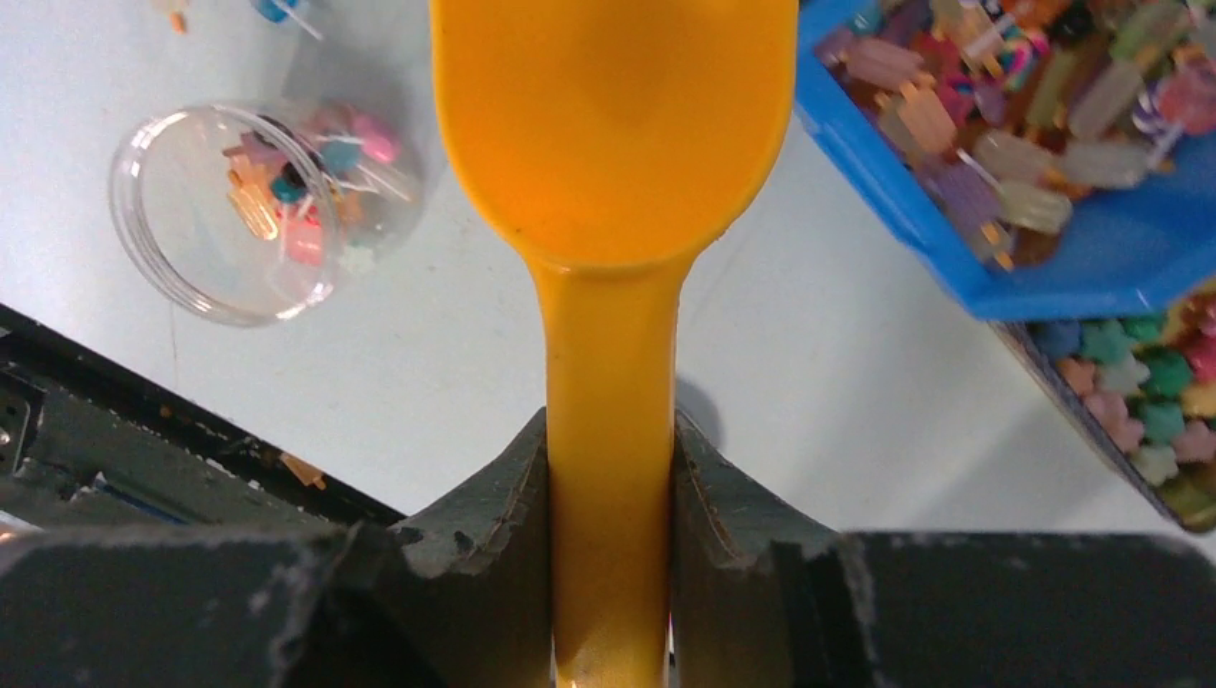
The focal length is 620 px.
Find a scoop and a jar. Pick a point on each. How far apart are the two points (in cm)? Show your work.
Scoop: at (614, 99), depth ≈ 9.4 cm
Jar: at (267, 189), depth ≈ 29.5 cm
Gap in the image plane ≈ 17.1 cm
Depth gap = 29.5 - 9.4 = 20.1 cm
Distance = sqrt(gap in the image plane^2 + depth gap^2) = sqrt(17.1^2 + 20.1^2) = 26.4 cm
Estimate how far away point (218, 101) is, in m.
0.30
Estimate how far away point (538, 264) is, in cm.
9.9
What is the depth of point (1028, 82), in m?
0.25
